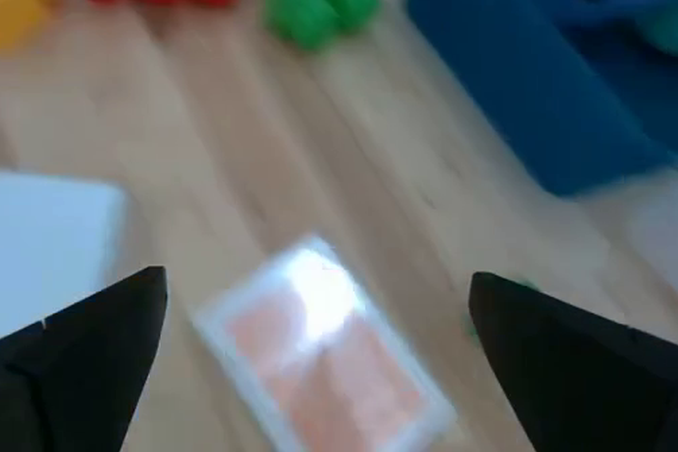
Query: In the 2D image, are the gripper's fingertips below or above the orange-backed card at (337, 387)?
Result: Above.
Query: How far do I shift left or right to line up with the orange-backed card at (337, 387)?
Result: 1.2 cm right.
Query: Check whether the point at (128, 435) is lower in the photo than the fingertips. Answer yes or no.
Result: Yes.
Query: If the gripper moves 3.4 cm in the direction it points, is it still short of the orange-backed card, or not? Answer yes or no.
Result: Yes.
